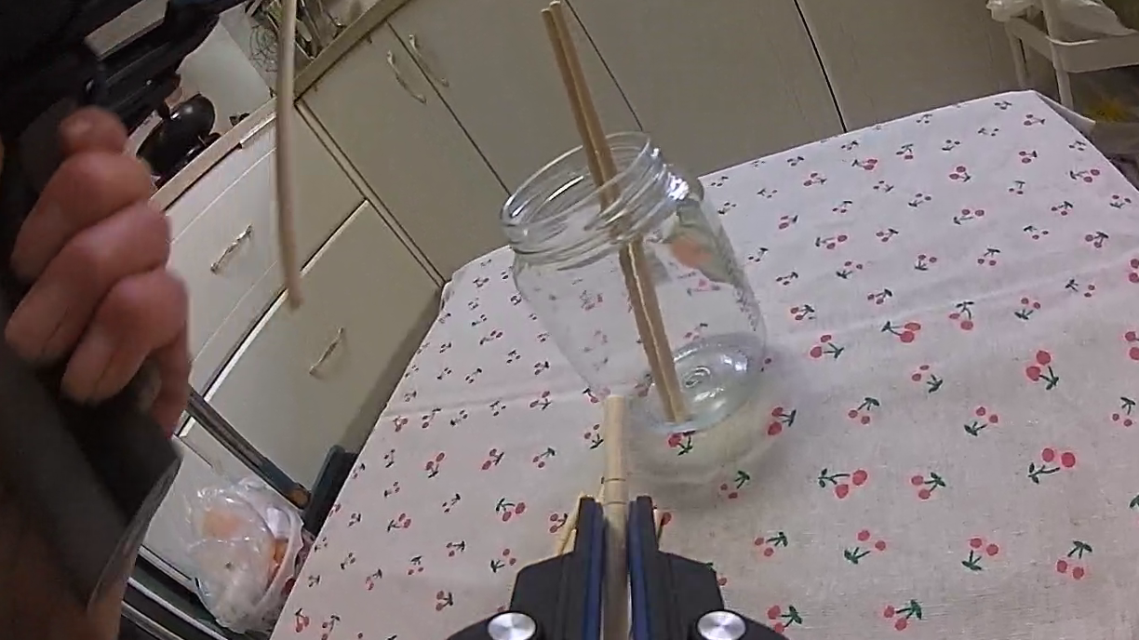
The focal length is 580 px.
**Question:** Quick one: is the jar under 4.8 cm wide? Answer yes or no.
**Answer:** no

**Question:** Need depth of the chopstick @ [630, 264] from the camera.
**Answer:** 19.5 cm or so.

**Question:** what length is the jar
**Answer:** I'd say 13.1 cm.

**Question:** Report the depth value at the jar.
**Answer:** Looks like 19.1 cm.

